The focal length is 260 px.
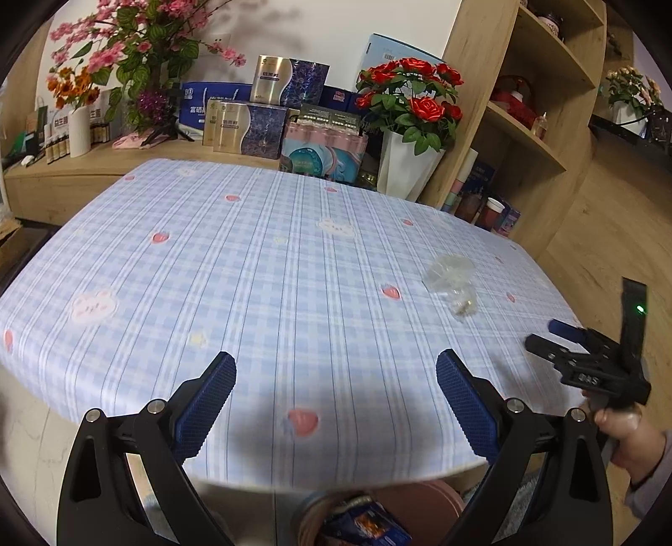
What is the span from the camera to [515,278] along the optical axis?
51.1 centimetres

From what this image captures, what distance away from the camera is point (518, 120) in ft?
1.986

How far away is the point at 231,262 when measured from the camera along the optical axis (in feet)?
0.981

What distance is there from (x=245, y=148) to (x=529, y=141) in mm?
892

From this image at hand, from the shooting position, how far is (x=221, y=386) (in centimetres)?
9.3

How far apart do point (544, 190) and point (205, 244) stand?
3.333 feet

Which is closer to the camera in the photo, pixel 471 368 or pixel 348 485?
pixel 348 485

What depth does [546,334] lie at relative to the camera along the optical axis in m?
0.375

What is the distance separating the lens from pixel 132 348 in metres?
0.176

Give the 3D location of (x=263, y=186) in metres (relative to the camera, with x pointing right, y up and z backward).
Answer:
(-0.142, 0.187, -0.484)

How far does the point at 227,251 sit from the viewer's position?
310 mm

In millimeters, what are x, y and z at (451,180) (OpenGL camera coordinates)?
(315, 264, -609)

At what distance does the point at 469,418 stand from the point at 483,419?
10 mm

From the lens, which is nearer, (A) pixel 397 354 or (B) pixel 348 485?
(B) pixel 348 485

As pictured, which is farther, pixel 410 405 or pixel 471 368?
pixel 471 368

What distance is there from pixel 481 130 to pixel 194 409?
115.3 cm

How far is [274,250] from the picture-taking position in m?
0.339
